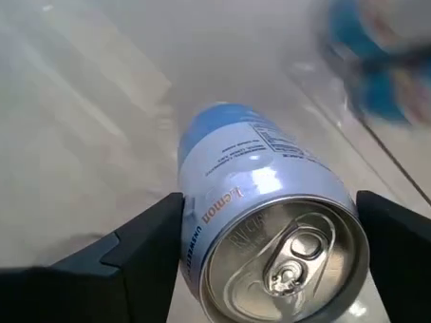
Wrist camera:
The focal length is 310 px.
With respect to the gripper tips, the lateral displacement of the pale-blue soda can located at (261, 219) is 0.005 metres left.
